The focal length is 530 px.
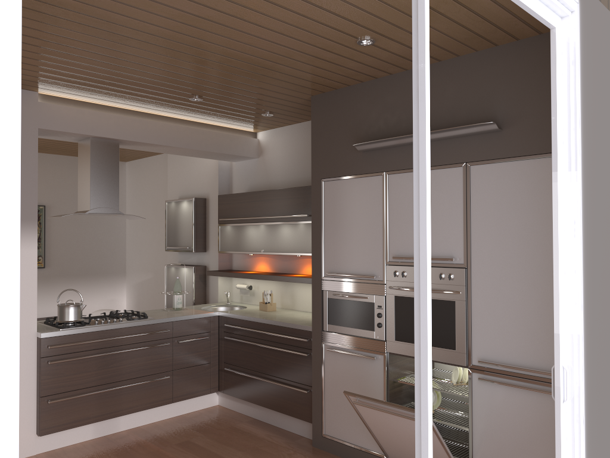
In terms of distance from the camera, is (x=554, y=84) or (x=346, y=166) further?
(x=346, y=166)

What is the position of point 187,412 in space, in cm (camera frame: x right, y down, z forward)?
(-108, 168, 484)

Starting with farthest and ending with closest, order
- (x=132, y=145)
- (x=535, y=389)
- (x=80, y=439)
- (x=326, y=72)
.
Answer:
(x=132, y=145), (x=80, y=439), (x=326, y=72), (x=535, y=389)

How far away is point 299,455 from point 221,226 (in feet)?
7.92

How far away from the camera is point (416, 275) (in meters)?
1.48

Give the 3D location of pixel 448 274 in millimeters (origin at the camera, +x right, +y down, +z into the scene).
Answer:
(879, 280, 3242)

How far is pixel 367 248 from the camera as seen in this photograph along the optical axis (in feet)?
12.2

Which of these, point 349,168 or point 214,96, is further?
point 214,96

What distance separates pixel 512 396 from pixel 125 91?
11.0ft

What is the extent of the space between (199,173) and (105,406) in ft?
8.94

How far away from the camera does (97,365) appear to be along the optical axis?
4180 mm

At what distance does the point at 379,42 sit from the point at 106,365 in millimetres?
3190

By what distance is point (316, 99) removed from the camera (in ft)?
13.4

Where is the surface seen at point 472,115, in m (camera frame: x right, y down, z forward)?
(1.00, -0.67, 3.15)

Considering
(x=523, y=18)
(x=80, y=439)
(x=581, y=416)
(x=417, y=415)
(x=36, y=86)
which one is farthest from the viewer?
(x=80, y=439)

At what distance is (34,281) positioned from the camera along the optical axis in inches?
155

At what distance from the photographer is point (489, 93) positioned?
3.08 metres

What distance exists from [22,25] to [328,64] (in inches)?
68.2

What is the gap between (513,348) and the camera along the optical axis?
297cm

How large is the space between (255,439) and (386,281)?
68.4 inches

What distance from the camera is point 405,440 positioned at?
127 inches

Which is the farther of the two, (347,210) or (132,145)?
(132,145)

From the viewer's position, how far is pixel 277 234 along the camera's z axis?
15.8 ft
